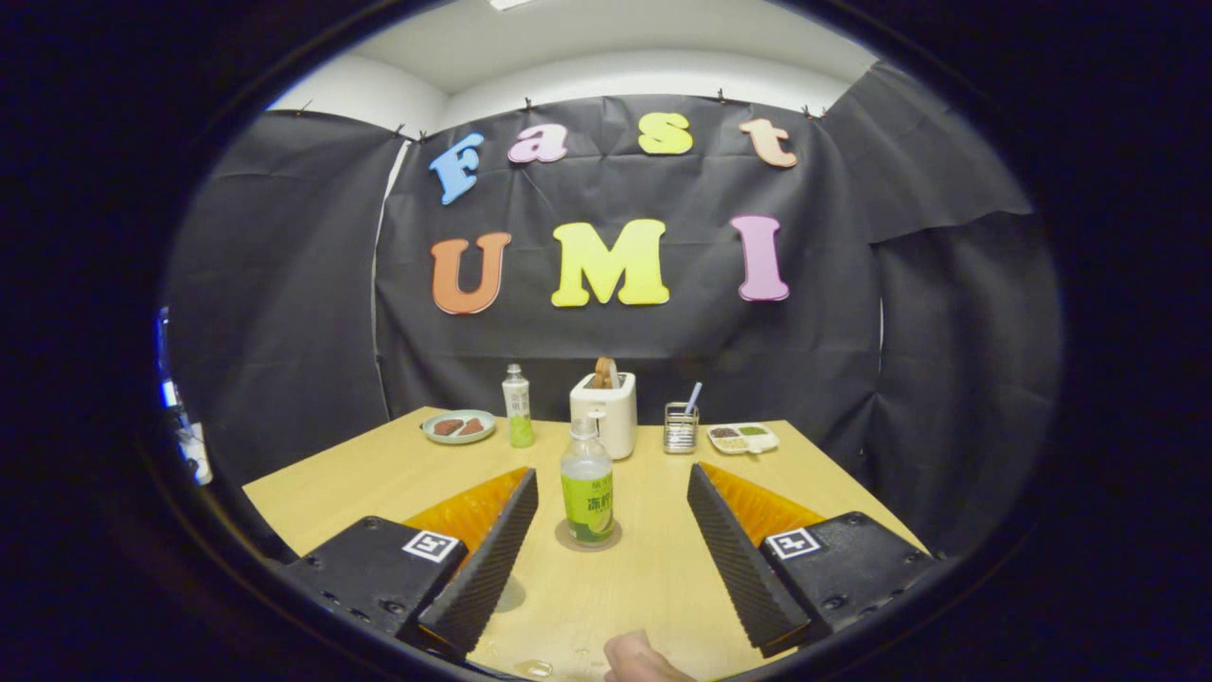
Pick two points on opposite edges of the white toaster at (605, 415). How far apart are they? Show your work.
Real size ~ 12.9 cm
Edges: (571, 415), (636, 415)
Size in the image = 636 - 571 = 65 px
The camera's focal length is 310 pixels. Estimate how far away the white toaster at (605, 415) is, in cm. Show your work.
Depth = focal length * real size / size in the image = 310 * 12.9 / 65 = 61.5 cm
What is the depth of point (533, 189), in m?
0.861
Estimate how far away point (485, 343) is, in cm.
89.0
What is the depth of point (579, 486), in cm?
30.2
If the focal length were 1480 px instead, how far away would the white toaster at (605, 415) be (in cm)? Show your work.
Depth = focal length * real size / size in the image = 1480 * 12.9 / 65 = 293.7 cm
